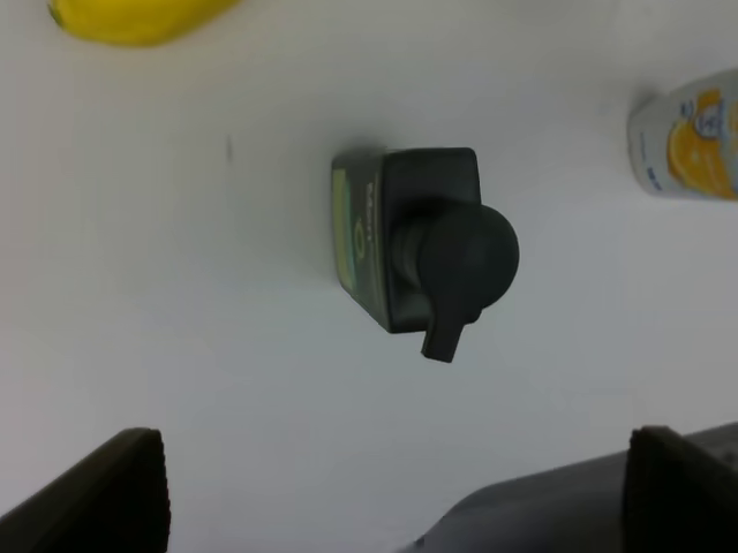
Depth of the surface at (403, 156) from the viewer?
(A) 236 mm (B) 161 mm
Answer: (A) 236 mm
Please compare the surface at (461, 210) and the surface at (107, 130) and say which is nearer to the camera.
(A) the surface at (461, 210) (B) the surface at (107, 130)
Answer: (A) the surface at (461, 210)
Tell me how far into the scene the surface at (489, 75) sits, measured from the camera.
(A) 192 mm (B) 343 mm (C) 614 mm (D) 107 mm
Answer: (B) 343 mm
If I'm looking through this camera, how far away is the surface at (12, 149)?
(A) 514 mm (B) 301 mm
Answer: (B) 301 mm
dist the surface at (12, 149) to the surface at (107, 130)?
(A) 40 mm (B) 20 mm
Answer: (A) 40 mm
